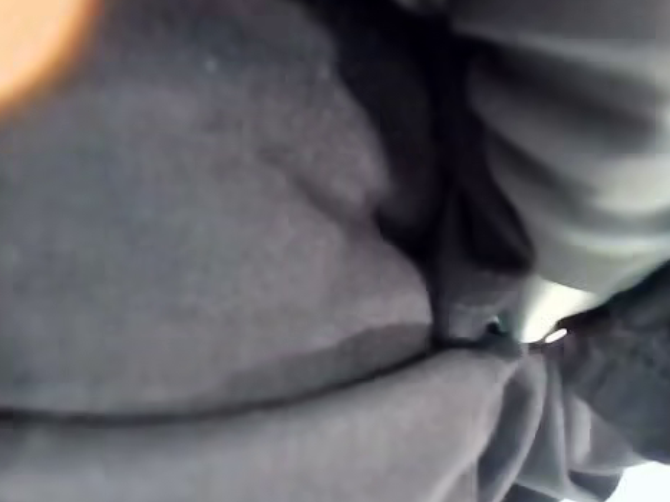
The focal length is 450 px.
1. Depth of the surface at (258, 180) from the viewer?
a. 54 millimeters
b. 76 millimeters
b. 76 millimeters
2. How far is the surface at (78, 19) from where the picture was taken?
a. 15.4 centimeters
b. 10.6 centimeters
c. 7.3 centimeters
c. 7.3 centimeters
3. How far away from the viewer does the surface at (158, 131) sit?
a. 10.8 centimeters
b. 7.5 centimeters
b. 7.5 centimeters
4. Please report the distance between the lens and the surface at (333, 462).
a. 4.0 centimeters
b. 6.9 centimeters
b. 6.9 centimeters
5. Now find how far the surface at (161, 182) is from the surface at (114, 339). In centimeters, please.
2.4 centimeters
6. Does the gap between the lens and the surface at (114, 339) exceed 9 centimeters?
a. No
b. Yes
a. No
